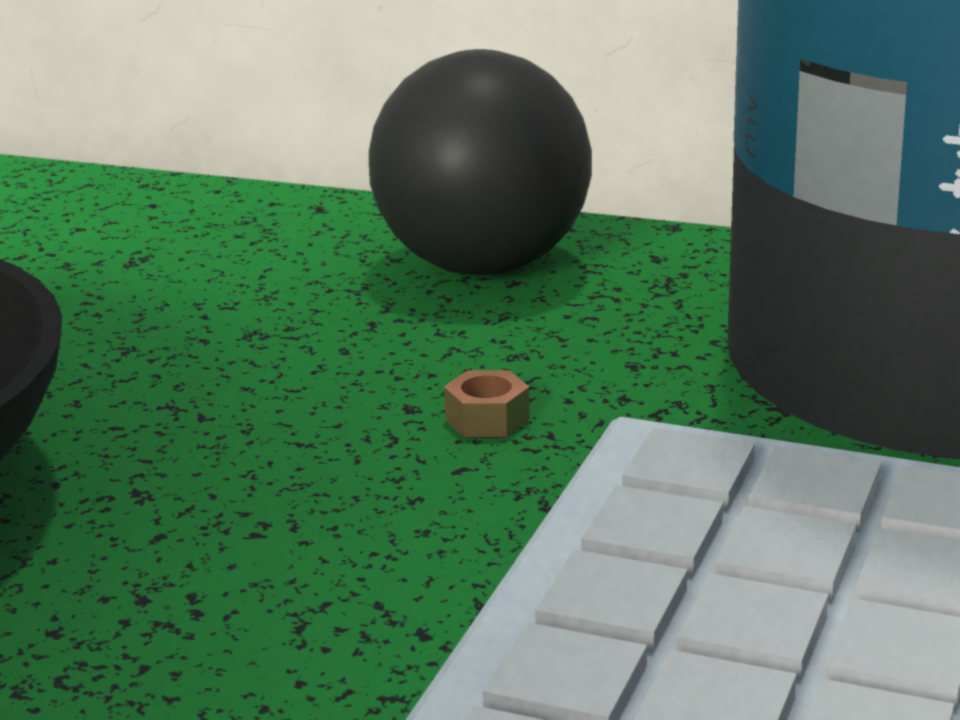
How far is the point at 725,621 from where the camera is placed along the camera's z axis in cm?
24.2

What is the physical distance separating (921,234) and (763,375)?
0.05 m

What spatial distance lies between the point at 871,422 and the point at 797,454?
0.04 metres

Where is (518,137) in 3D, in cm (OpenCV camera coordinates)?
(0.7, -4.3, 36.4)

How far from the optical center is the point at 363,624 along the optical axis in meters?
0.28

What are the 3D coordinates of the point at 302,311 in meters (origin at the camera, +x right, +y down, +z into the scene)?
(-0.035, -0.010, 0.377)

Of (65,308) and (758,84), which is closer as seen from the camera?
(758,84)

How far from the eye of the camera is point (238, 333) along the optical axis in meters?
0.37

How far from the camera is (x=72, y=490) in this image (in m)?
0.31

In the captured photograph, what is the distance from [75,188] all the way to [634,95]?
377 millimetres

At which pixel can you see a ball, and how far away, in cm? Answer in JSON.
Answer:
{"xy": [480, 162], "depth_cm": 36.3}

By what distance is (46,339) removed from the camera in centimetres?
30.2

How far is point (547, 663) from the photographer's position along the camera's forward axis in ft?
0.77

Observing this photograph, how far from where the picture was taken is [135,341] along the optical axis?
36.6 centimetres

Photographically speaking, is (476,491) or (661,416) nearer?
(476,491)

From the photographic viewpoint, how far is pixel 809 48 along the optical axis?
0.30m

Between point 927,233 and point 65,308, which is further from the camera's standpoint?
point 65,308
